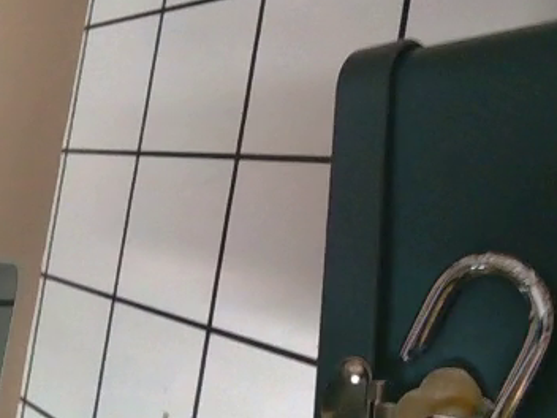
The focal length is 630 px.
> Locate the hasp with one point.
348,412
